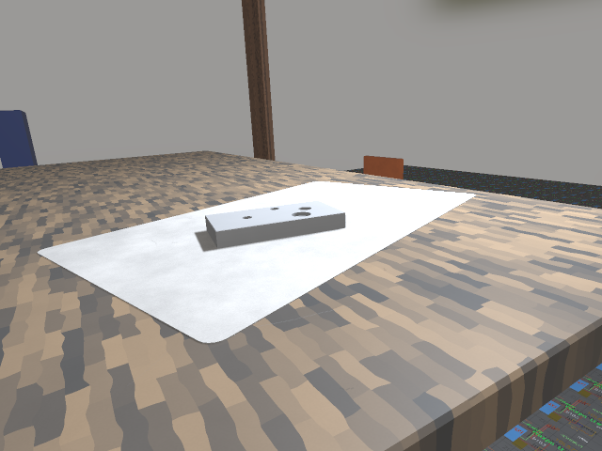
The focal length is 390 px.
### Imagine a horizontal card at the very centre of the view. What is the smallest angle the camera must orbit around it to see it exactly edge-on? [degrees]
16

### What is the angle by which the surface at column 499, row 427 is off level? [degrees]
90

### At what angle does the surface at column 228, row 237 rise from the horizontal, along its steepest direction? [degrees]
90

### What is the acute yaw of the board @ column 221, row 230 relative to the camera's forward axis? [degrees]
69

